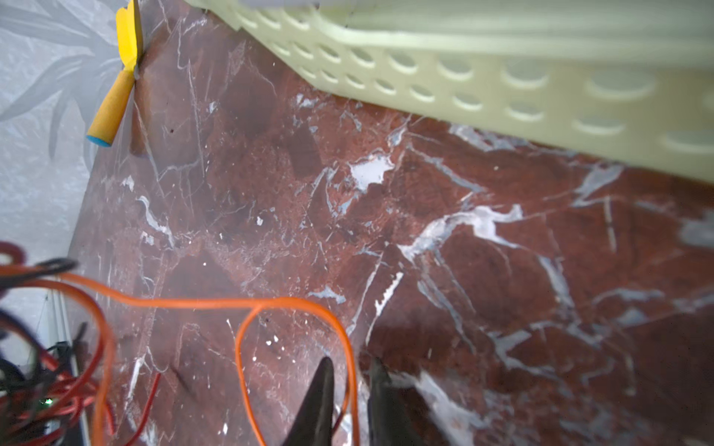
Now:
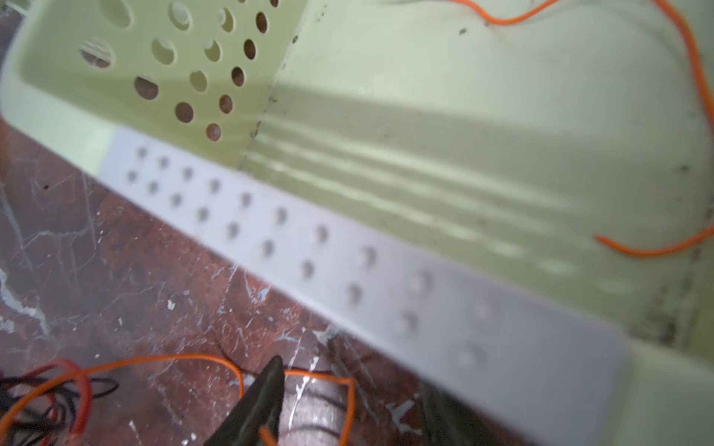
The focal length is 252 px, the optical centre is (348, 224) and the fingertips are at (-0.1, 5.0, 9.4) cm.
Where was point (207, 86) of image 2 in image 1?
out of view
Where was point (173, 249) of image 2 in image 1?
[262, 170]
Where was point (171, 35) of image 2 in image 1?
out of view
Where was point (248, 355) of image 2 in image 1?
[327, 269]
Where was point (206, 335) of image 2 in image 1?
[289, 248]
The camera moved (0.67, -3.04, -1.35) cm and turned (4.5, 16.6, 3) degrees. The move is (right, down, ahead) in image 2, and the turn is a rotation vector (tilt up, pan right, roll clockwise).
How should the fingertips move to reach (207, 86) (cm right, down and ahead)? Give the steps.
Match in image 1: out of view, so can't triangulate
Depth: about 11.8 cm
Right of the camera: about -6.6 cm
Down from the camera: about -6.1 cm
From the fingertips = (right, down, depth) - fingertips = (-6.6, -6.1, 11.8) - (-0.1, 5.0, 9.4) = (-6.5, -11.1, 2.4) cm
Would closing now pinch that exact spot? no
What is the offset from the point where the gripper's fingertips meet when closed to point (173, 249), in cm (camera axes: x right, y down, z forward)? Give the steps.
Match in image 1: (262, 170)
Lens distortion: small, but non-square pixels can throw off triangulation
Depth: about 15.4 cm
Right of the camera = (x - centre x) * depth / focal length = (173 - 348) * 15.4 / 252 = -10.7 cm
Down from the camera = (y - centre y) * depth / focal length = (249 - 224) * 15.4 / 252 = 1.5 cm
From the fingertips = (right, down, depth) - fingertips = (-10.7, 1.5, 15.4) - (-0.1, 5.0, 9.4) = (-10.6, -3.5, 6.0) cm
Would closing now pinch that exact spot? no
